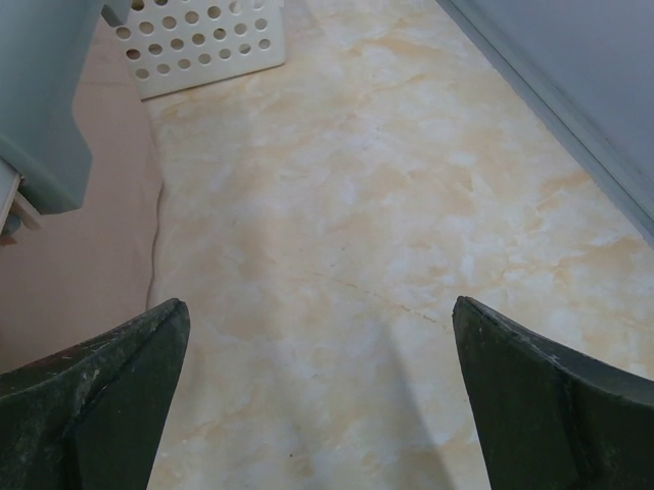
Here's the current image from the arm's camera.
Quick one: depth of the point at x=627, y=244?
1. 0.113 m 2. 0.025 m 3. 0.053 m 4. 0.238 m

4

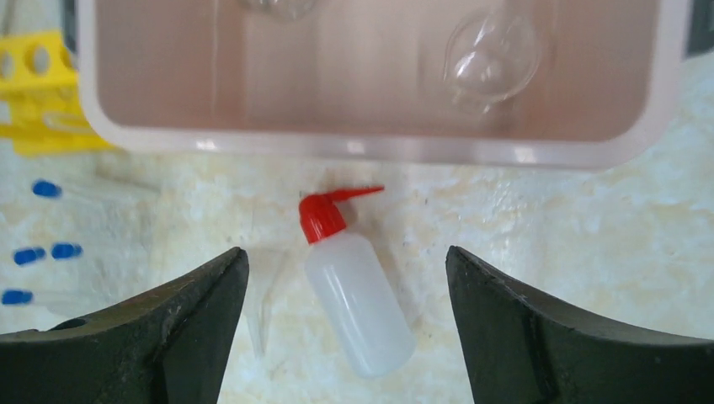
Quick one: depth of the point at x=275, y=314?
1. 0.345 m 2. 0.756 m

1

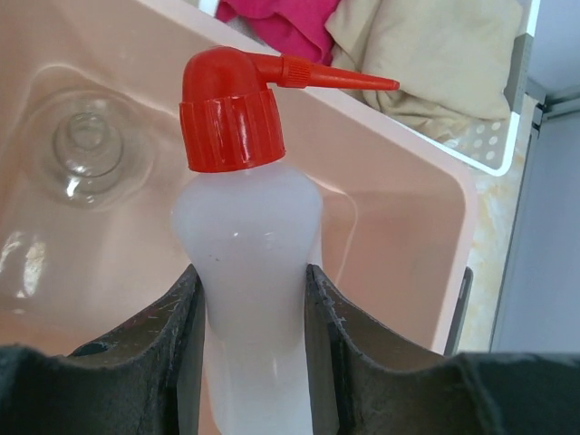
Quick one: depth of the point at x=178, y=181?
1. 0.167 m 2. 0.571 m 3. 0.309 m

3

